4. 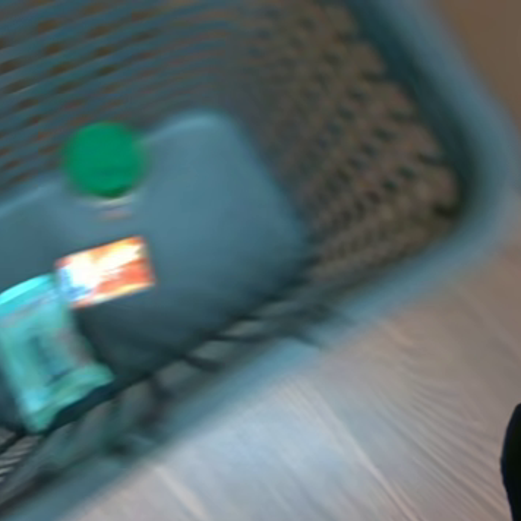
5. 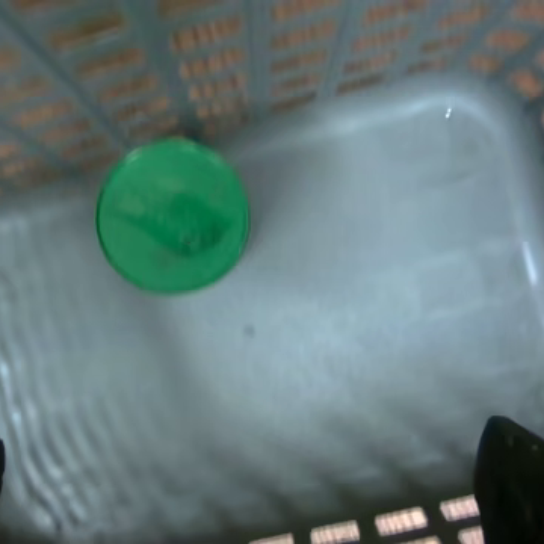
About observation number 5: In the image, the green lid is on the left.
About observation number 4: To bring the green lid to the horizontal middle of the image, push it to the right.
